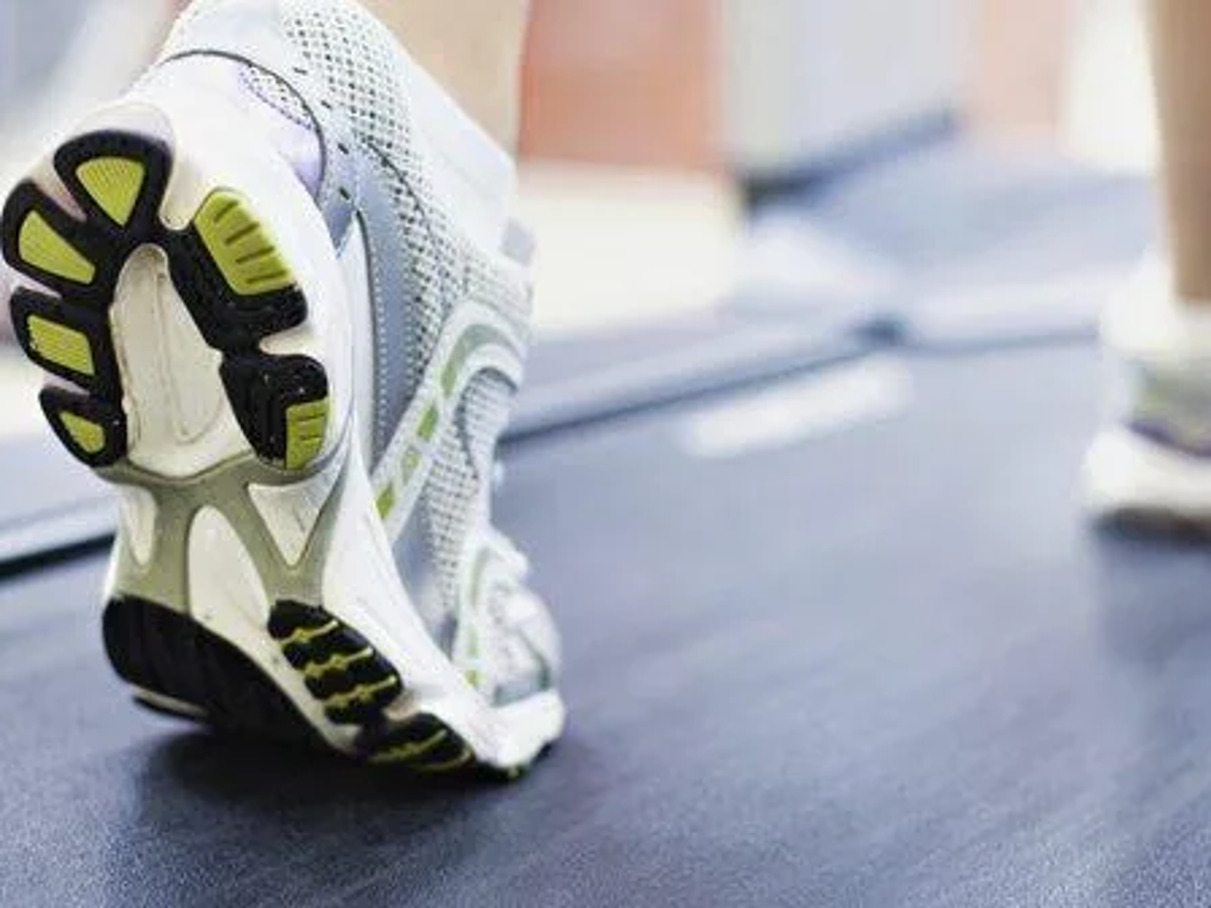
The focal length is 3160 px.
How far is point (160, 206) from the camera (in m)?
0.76
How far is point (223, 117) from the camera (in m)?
0.77
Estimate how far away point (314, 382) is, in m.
0.77
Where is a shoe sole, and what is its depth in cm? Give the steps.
Location: (271, 458)
Edges: (66, 144), (368, 760)
Size in the image = sqrt((368 - 66)**2 + (760 - 144)**2) = 686 px
Real size ~ 17.0 cm
Distance = focal length * real size / size in the image = 3160 * 17.0 / 686 = 78.3 cm
